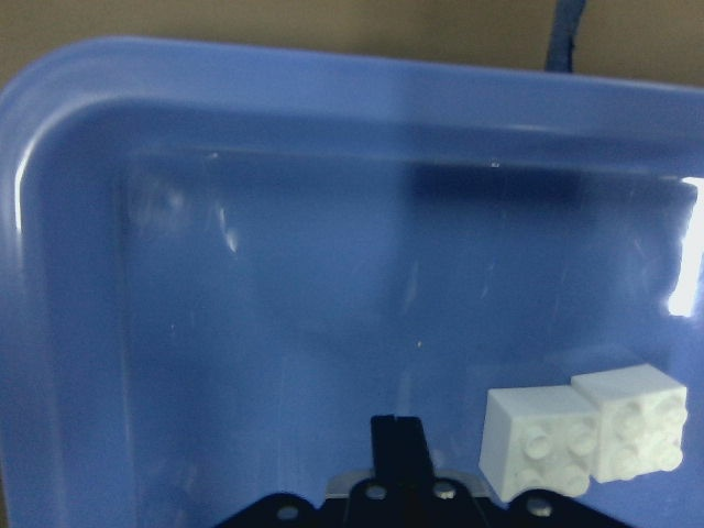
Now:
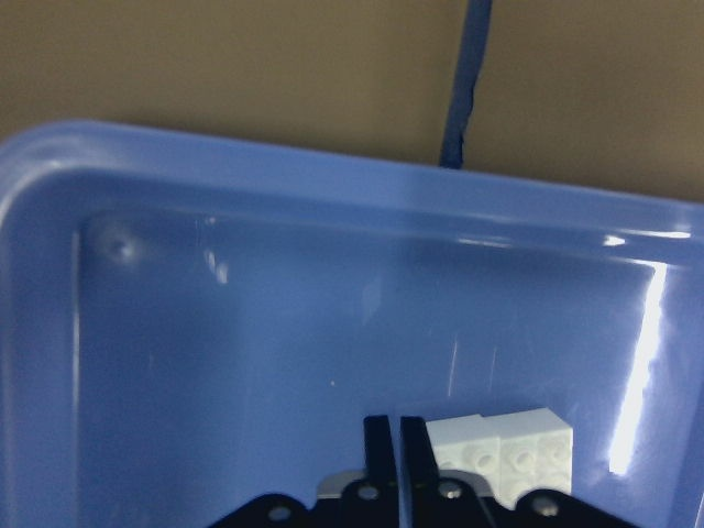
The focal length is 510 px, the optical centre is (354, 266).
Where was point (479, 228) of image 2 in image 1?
[599, 155]
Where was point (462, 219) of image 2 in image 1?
[587, 143]
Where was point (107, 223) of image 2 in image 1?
[148, 174]
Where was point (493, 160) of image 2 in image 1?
[609, 69]
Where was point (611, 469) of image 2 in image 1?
out of view
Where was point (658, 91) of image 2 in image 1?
out of view
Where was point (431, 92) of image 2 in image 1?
out of view
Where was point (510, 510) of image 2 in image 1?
on the gripper
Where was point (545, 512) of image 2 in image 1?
on the gripper
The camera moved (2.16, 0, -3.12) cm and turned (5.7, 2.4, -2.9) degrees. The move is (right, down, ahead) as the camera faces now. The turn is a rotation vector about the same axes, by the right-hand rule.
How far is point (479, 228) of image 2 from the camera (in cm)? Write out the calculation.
In image 1: (599, 155)
Lens distortion: small
Corrected for the turn = (599, 155) rotated by (-5.7, -2.4, 2.9) degrees = (574, 220)
Parallax in x = 574 - 479 = 95 px
Pixels from centre = 574 - 354 = 220 px
Depth = (focal length * move right - pixels from centre * move ahead) / parallax = (510 * 2.16 - 220 * (-3.12)) / 95 = (1101.6 - (-686.4)) / 95 = 1788 / 95 = 18.8 cm
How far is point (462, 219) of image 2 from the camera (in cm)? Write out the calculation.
In image 1: (587, 143)
Lens distortion: small
Corrected for the turn = (587, 143) rotated by (-5.7, -2.4, 2.9) degrees = (562, 208)
Parallax in x = 562 - 462 = 100 px
Pixels from centre = 562 - 354 = 208 px
Depth = (focal length * move right - pixels from centre * move ahead) / parallax = (510 * 2.16 - 208 * (-3.12)) / 100 = (1101.6 - (-648.96)) / 100 = 1750.56 / 100 = 17.5 cm
